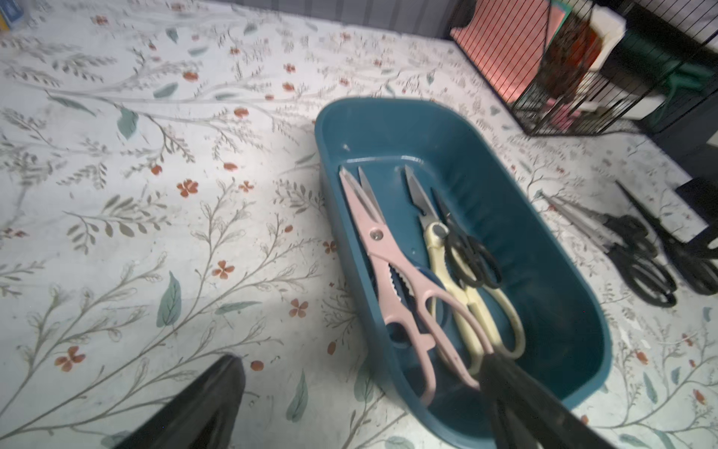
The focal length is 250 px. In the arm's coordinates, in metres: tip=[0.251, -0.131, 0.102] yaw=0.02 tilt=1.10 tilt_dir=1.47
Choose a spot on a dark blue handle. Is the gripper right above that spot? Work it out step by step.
Dark blue handle: pixel (437, 281)
Where the gripper would land: (328, 387)
Gap right in the picture ≈ 0.084 m
Gap up in the picture ≈ 0.069 m
Picture right, in the arm's axes = (cos(yaw), sin(yaw)) = (cos(0.02), sin(0.02)) = (1.000, 0.020)
Picture up, in the arm's axes = (-sin(yaw), cos(yaw)) = (-0.020, 1.000)
Move = gap right · picture right + gap up · picture up = 0.084 · (1.000, 0.020) + 0.069 · (-0.020, 1.000) = (0.083, 0.071) m
Goal = tip + move = (0.251, -0.131) + (0.083, 0.071) = (0.334, -0.060) m
Length of the move = √(0.083² + 0.071²) = 0.109 m
Lined up (within 0.02 m)? 0.109 ≥ 0.02, so no
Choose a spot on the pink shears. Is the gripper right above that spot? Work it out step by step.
Pink shears: pixel (375, 233)
Where the gripper would land: (328, 387)
Gap right in the picture ≈ 0.032 m
Gap up in the picture ≈ 0.105 m
Picture right, in the arm's axes = (cos(yaw), sin(yaw)) = (cos(0.02), sin(0.02)) = (1.000, 0.020)
Picture up, in the arm's axes = (-sin(yaw), cos(yaw)) = (-0.020, 1.000)
Move = gap right · picture right + gap up · picture up = 0.032 · (1.000, 0.020) + 0.105 · (-0.020, 1.000) = (0.030, 0.106) m
Goal = tip + move = (0.251, -0.131) + (0.030, 0.106) = (0.281, -0.025) m
Length of the move = √(0.030² + 0.106²) = 0.110 m
Lined up (within 0.02 m)? 0.110 ≥ 0.02, so no
